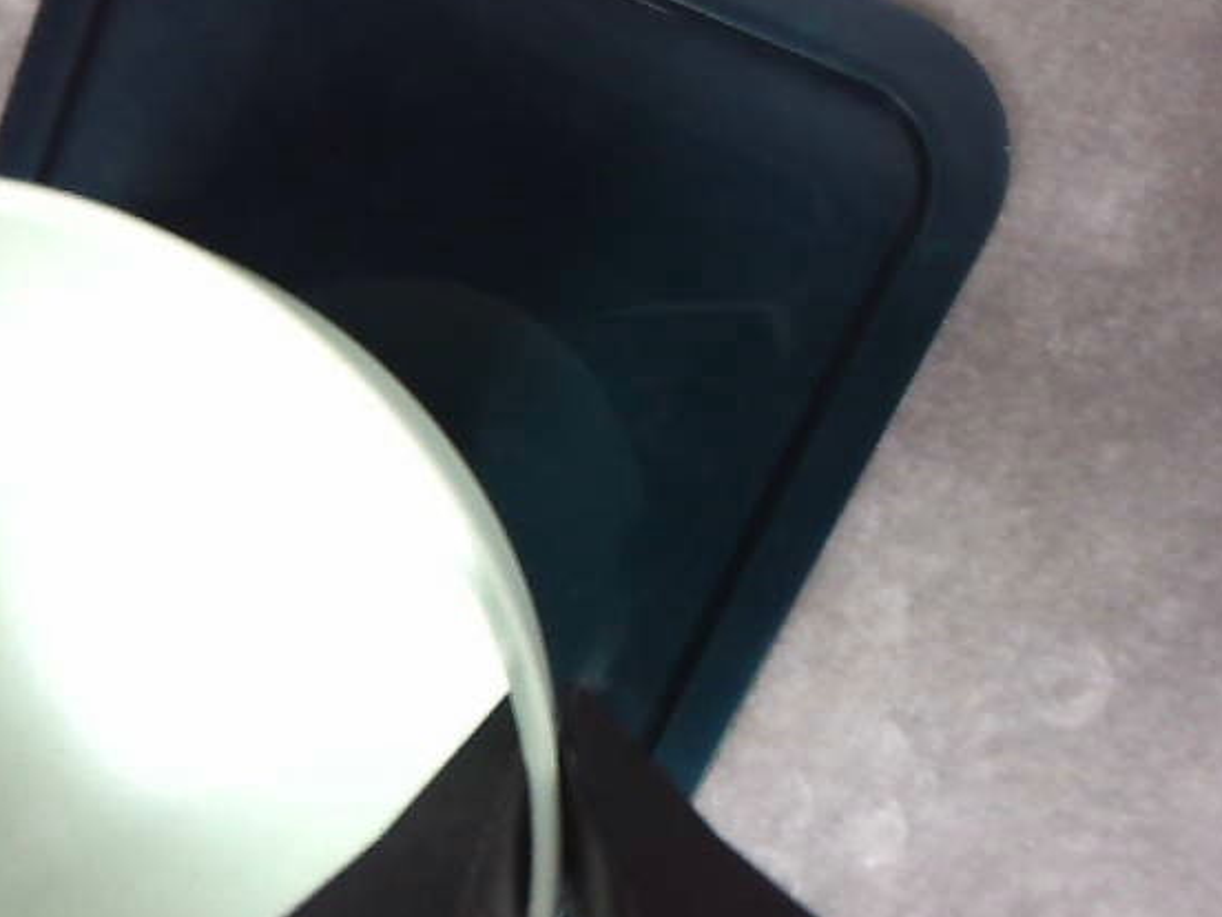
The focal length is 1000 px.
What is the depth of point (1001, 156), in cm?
15.2
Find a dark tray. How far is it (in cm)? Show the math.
Location: (654, 211)
Opposite edges: (47, 1), (874, 440)
Size in the image = √((874 − 47)² + (440 − 1)²) = 936 px
Actual size ≈ 16.0 cm
Depth = focal length × actual size ÷ size in the image = 1000 × 16.0 ÷ 936 = 17.1 cm
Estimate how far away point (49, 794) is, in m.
0.156
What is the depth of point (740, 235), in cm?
16.3
